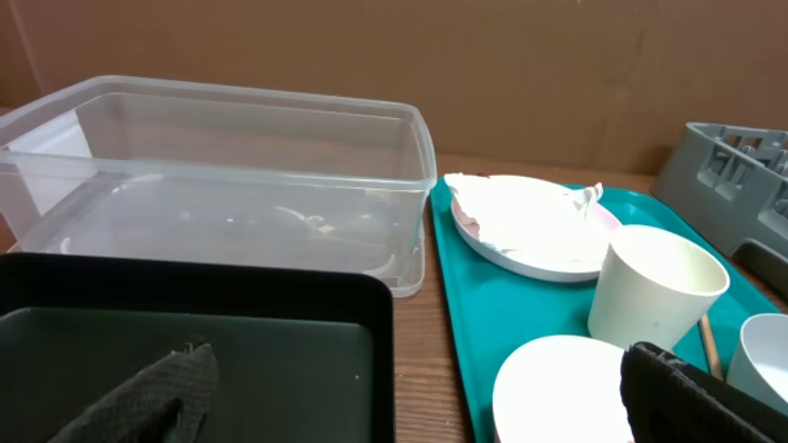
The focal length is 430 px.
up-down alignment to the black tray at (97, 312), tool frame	4.8 in down
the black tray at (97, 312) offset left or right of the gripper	8.8 in to the left
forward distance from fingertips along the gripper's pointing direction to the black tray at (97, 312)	6.3 in
